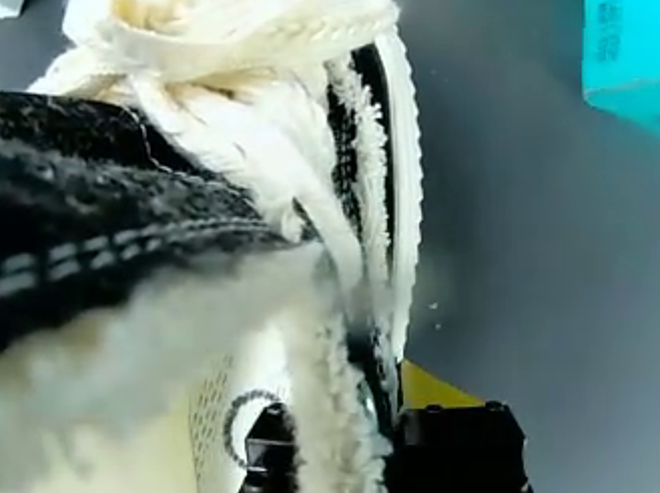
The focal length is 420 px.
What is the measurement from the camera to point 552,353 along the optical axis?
0.26 meters

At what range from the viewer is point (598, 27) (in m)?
0.21

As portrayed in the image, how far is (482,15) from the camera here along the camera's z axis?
22.2 centimetres

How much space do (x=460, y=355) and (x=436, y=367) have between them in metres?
0.02

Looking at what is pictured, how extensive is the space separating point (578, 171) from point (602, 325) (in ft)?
0.39

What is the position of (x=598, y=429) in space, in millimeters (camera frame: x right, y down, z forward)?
(221, 164, 283)

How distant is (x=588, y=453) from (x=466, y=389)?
0.529 feet

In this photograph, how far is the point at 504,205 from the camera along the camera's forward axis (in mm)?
242

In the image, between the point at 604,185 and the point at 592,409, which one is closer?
the point at 604,185

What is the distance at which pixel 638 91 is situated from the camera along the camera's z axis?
0.19 meters

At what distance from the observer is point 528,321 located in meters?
0.26

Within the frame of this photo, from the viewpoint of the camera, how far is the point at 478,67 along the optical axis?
227mm

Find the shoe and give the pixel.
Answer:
[229, 99]

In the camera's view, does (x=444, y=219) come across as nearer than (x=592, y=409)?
Yes

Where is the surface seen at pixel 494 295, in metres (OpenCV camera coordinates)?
(0.102, 0.032, 0.251)

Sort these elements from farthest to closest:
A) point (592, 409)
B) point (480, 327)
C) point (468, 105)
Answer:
point (592, 409)
point (480, 327)
point (468, 105)

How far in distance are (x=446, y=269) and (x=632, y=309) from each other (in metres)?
0.17

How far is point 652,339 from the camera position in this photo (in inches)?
10.87
